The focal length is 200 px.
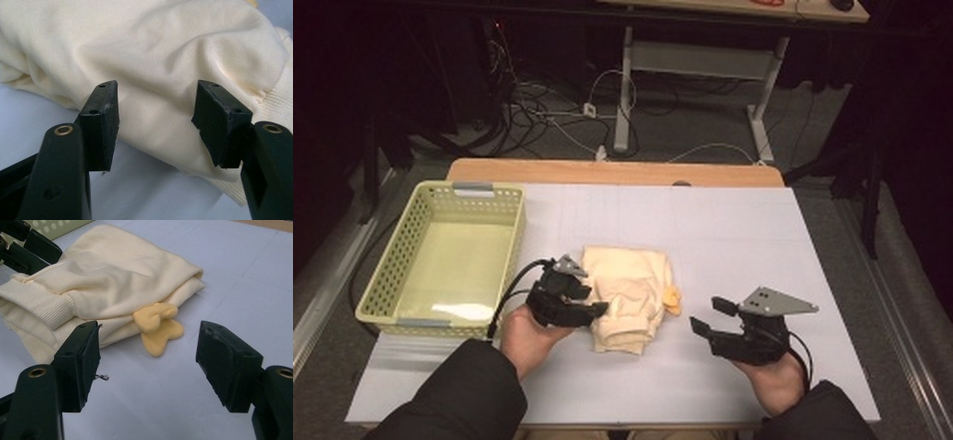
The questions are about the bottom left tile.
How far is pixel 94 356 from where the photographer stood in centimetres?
9.3

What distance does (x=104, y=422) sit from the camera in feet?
0.495

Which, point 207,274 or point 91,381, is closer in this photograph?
point 91,381

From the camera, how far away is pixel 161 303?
19.7 centimetres

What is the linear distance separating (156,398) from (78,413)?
64 millimetres

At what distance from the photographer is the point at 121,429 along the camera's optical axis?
147 millimetres

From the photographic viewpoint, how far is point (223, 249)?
1.007 ft

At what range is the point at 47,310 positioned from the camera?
0.484ft

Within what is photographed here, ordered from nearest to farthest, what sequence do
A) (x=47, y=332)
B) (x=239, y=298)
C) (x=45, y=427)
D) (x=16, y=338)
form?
(x=45, y=427), (x=47, y=332), (x=16, y=338), (x=239, y=298)

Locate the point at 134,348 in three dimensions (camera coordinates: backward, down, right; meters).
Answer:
(-0.195, 0.018, -0.012)

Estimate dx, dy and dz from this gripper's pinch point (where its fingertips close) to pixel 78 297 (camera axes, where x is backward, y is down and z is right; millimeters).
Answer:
(-45, -33, -56)

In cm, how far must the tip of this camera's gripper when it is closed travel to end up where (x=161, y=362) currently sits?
7.6

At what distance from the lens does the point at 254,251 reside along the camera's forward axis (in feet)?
0.987

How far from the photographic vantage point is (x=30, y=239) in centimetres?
22.0

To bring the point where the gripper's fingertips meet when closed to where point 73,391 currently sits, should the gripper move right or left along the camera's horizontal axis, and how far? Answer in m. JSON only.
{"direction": "left", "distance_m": 0.028}

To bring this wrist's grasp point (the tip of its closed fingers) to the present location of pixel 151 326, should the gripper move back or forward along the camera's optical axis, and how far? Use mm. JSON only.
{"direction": "forward", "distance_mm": 66}

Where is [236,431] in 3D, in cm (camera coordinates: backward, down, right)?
(-14.6, 7.2, 6.4)

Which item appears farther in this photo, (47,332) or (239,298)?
(239,298)

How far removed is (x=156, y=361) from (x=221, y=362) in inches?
4.06

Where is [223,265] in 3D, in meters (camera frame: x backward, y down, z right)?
(-0.280, -0.089, 0.106)

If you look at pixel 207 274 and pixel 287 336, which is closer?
pixel 287 336

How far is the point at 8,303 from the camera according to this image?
6.55 inches

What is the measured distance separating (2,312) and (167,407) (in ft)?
0.541

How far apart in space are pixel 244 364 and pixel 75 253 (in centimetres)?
22.9

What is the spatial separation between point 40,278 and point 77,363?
126mm

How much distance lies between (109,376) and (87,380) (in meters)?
0.098

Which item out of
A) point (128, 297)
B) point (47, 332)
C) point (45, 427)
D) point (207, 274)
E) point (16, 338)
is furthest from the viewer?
point (207, 274)
